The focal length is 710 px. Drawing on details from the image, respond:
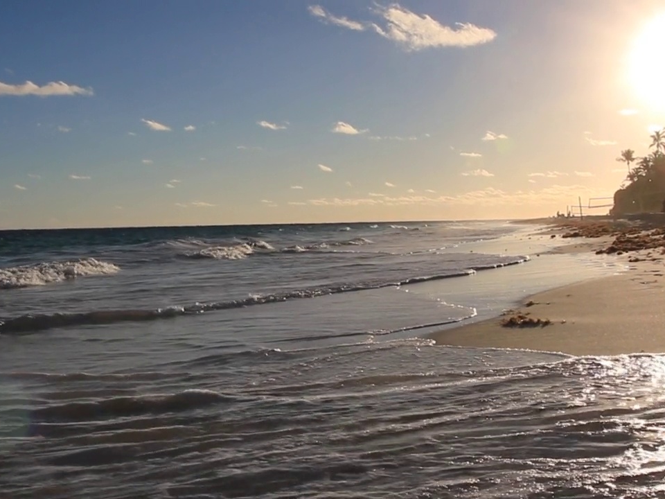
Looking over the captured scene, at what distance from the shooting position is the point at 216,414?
205 inches

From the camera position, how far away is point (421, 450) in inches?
162

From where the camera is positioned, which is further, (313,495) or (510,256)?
(510,256)

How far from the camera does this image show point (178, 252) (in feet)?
123

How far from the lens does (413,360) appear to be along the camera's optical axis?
6.96 meters

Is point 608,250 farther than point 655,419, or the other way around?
point 608,250

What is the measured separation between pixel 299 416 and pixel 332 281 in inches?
468

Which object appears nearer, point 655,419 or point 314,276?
point 655,419

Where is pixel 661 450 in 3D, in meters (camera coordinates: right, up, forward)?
(1.78, -1.09, 3.92)

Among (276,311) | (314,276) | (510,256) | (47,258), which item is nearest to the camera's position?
(276,311)

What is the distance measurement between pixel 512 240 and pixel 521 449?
35.8 metres

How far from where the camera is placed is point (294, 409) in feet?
17.1

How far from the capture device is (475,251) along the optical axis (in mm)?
28292

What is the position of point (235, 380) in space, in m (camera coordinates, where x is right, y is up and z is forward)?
(-0.88, -1.19, 6.42)

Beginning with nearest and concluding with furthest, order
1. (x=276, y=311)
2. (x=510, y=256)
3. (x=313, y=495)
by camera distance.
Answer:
1. (x=313, y=495)
2. (x=276, y=311)
3. (x=510, y=256)

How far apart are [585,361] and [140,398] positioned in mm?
3847

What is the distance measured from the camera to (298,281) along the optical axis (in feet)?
57.3

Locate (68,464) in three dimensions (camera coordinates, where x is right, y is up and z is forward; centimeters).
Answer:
(-160, -130, 421)

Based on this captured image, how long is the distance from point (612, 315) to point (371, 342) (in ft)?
10.2

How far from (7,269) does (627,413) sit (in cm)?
2191

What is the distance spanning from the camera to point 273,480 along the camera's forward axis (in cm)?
375

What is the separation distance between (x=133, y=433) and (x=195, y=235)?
244 feet

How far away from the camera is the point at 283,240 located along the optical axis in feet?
196
